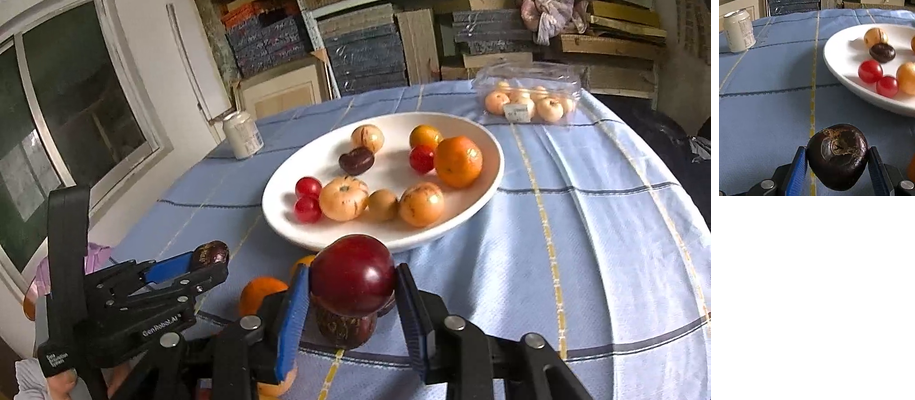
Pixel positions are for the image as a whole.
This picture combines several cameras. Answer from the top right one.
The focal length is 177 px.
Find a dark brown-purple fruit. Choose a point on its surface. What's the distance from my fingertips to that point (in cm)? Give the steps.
Where the fingertips would meet: pixel (837, 152), depth ≈ 13.1 cm
Dark brown-purple fruit: pixel (837, 161), depth ≈ 10.9 cm
Forward = object depth - fingertip depth = 10.9 - 13.1 = -2.2 cm
Right of the fingertips ≈ 0.0 cm
Down from the fingertips ≈ 0.0 cm
Straight-line distance = sqrt(forward^2 + right^2 + down^2) = sqrt((-2.2)^2 + 0.0^2 + 0.0^2) = 2.2 cm
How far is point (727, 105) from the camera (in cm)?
21.5
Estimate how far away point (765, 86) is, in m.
0.242
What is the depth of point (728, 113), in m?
0.205
